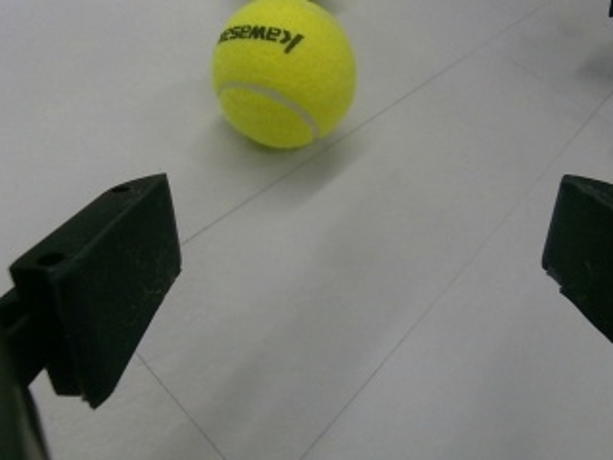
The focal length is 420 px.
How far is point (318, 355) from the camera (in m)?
0.159
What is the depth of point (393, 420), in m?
0.151
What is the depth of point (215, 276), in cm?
16.8
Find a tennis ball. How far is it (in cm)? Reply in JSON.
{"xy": [282, 64], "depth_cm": 16.4}
